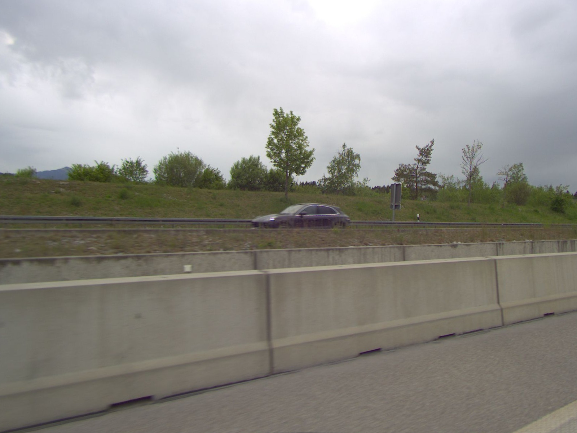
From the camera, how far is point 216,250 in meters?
6.29

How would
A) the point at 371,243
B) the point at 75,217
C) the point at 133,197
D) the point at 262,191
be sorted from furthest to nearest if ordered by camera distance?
the point at 262,191, the point at 133,197, the point at 75,217, the point at 371,243

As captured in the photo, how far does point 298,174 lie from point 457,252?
22.0 metres

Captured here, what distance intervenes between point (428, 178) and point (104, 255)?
1783 inches

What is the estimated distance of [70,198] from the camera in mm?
21983

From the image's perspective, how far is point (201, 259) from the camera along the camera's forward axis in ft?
18.5

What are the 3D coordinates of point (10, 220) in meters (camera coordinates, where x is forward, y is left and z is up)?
(15.38, 11.46, -0.17)

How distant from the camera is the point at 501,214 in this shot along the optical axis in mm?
42524

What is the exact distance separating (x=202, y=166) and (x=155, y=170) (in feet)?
13.6

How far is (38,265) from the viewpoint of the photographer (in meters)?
4.71

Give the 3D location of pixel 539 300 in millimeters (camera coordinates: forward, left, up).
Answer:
(5211, -3848, -1235)

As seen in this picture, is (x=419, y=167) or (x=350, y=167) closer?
(x=350, y=167)

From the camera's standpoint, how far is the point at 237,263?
5898 mm

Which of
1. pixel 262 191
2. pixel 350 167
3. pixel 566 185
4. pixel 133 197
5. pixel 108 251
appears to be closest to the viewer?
pixel 108 251

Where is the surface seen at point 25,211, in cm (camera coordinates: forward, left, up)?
(1920, 1357, 23)

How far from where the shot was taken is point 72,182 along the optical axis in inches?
953

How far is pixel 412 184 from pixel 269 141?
24947 mm

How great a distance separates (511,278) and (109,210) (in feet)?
71.9

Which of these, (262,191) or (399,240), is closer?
(399,240)

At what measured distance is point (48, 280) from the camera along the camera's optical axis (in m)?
4.71

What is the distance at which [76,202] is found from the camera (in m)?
21.6

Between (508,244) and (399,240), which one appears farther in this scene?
(508,244)

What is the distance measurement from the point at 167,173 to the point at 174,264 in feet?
93.5
